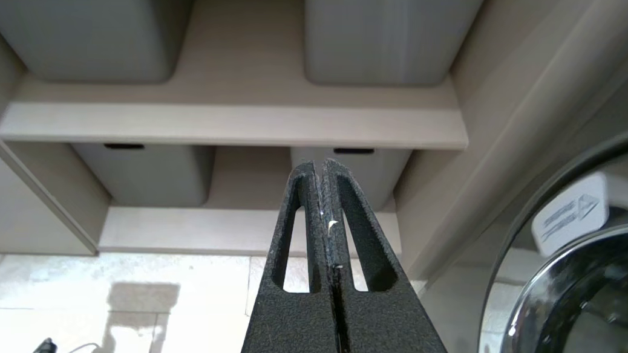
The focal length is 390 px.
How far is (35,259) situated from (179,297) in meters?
0.352

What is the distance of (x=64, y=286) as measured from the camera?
2.636ft

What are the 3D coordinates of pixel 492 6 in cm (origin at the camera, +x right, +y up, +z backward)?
(21.8, 20.8, -49.2)

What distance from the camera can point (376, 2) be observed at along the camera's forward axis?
480 mm

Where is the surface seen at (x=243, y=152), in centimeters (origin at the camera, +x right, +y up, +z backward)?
(-18.4, 6.1, -99.8)

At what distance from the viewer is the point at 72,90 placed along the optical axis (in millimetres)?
569

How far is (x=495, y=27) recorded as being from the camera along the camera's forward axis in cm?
48.7

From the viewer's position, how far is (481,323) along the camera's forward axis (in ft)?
1.641

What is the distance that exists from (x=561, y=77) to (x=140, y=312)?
2.707ft

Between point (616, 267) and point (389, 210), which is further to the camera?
point (389, 210)

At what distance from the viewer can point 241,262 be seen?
0.875 metres

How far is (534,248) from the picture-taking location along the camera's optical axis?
0.395 meters

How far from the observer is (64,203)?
2.273 feet

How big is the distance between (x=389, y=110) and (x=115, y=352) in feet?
2.305

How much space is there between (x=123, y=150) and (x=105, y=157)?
0.053 m

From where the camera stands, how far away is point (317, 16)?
0.502 metres

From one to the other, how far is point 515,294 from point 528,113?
0.195 meters

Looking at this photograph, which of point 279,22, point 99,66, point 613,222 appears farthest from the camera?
point 279,22

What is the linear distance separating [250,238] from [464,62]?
1.833ft

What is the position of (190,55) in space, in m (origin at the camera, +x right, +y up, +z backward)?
(-0.205, 0.200, -0.633)

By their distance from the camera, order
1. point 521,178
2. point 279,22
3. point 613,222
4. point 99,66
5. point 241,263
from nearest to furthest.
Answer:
point 613,222 < point 521,178 < point 99,66 < point 279,22 < point 241,263

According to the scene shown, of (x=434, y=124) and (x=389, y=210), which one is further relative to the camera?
(x=389, y=210)

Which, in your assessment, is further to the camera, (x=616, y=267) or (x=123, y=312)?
(x=123, y=312)
